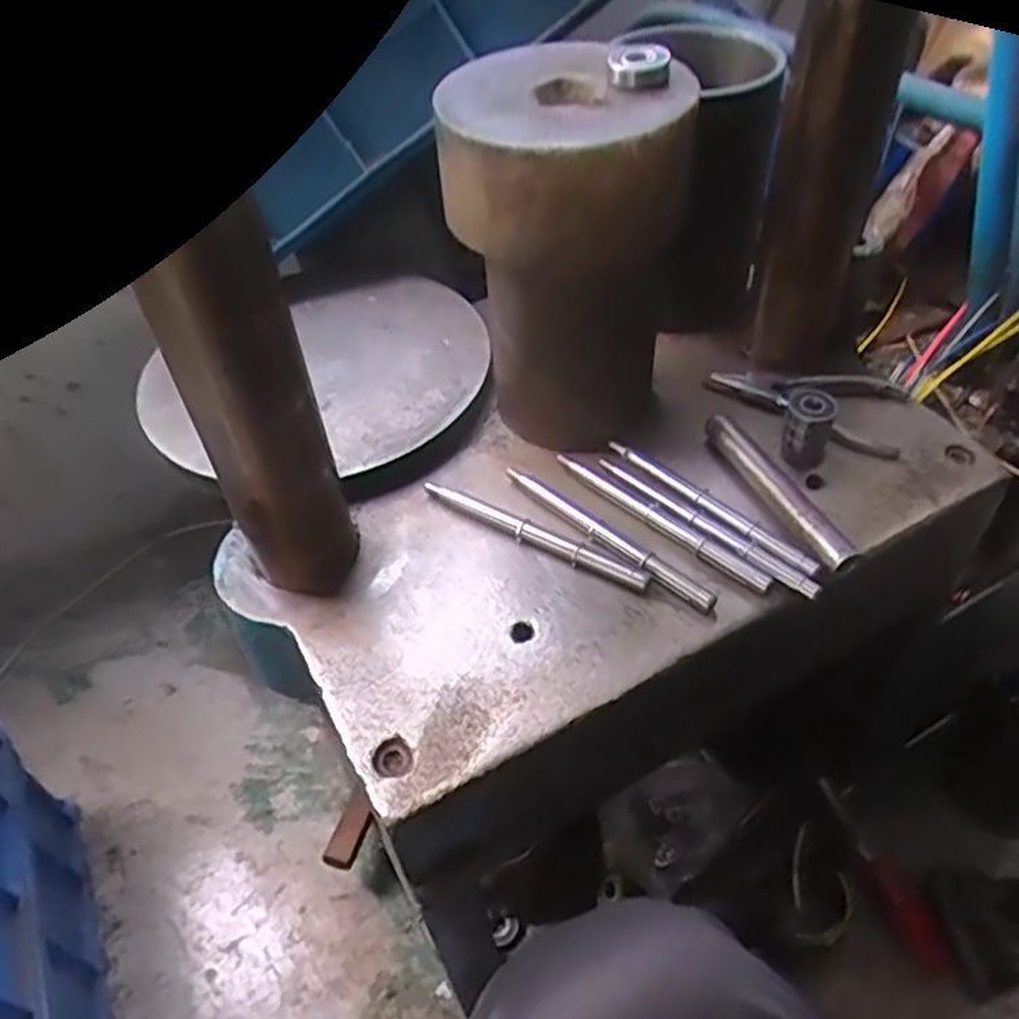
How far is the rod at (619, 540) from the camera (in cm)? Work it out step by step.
Endpoints: (506, 469), (713, 608)
Real size ≈ 15.7 cm
Apparent size = √((713 - 506)² + (608 - 469)²) = 249 px
Focal length ≈ 820 px
Depth = focal length × real size / apparent size = 820 × 15.7 / 249 = 51.7 cm
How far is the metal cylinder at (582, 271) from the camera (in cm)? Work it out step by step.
Endpoints: (564, 41), (564, 451)
Real size ≈ 26.4 cm
Apparent size = 451 - 41 = 410 px
Depth = focal length × real size / apparent size = 820 × 26.4 / 410 = 52.8 cm
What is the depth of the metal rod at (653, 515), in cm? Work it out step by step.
Endpoints: (557, 456), (769, 589)
Real size ≈ 15.9 cm
Apparent size = √((769 - 557)² + (589 - 456)²) = 250 px
Depth = focal length × real size / apparent size = 820 × 15.9 / 250 = 52.2 cm
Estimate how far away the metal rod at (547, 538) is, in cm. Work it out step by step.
Endpoints: (423, 487), (648, 587)
Real size ≈ 15.6 cm
Apparent size = √((648 - 423)² + (587 - 487)²) = 246 px
Depth = focal length × real size / apparent size = 820 × 15.6 / 246 = 52.0 cm
